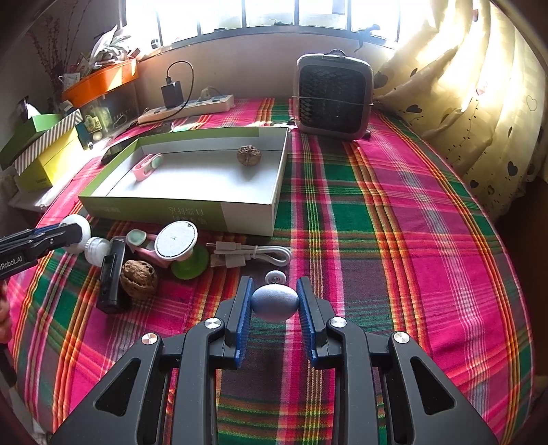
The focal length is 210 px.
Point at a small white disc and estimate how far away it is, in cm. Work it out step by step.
Location: (276, 277)
Edge pixels: (264, 277), (286, 277)
Size in the image = 286 - 264 = 22 px
True size ≈ 1.3 cm
Distance = focal length * true size / size in the image = 210 * 1.3 / 22 = 12.4 cm
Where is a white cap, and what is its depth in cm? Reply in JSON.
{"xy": [97, 249], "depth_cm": 14.0}
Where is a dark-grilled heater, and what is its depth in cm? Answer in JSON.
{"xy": [334, 97], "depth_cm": 24.4}
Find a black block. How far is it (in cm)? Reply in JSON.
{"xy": [111, 277], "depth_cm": 12.4}
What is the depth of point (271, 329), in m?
0.12
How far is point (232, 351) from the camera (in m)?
0.07
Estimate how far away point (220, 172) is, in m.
0.24
